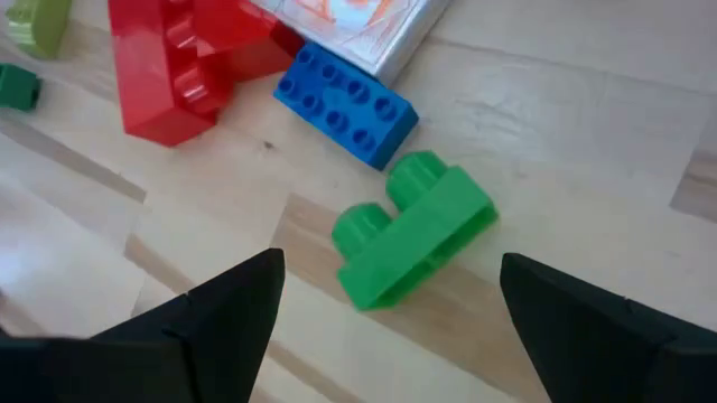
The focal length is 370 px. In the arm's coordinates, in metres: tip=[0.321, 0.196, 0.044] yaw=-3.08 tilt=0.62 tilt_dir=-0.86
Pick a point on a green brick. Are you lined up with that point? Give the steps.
Green brick: at (415, 230)
Going straight down, the gripper lands at: (416, 262)
Offset right in the picture ≈ 0.000 m
Offset up in the picture ≈ 0.011 m
Picture right, in the arm's axes = (cos(yaw), sin(yaw)) = (cos(-3.08), sin(-3.08)) = (-0.998, -0.062)
Picture up, in the arm's axes = (-sin(yaw), cos(yaw)) = (0.062, -0.998)
Move = offset right × picture right + offset up × picture up = 0.000 × (-0.998, -0.062) + 0.011 × (0.062, -0.998) = (0.001, -0.011) m
Goal = tip + move = (0.321, 0.196) + (0.001, -0.011) = (0.322, 0.185) m
Length of the move = √(0.001² + (-0.011)²) = 0.011 m
Lined up (within 0.02 m)? 0.011 < 0.02, so yes
